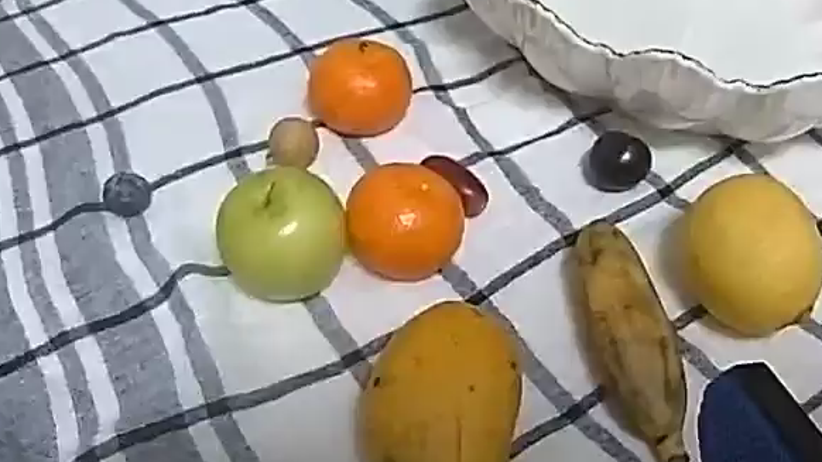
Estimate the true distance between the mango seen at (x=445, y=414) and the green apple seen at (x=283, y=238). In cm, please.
Somewhere around 9.0 cm.
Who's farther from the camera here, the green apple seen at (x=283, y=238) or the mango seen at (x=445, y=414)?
The farther one is the green apple.
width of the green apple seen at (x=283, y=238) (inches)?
1.8 in wide.
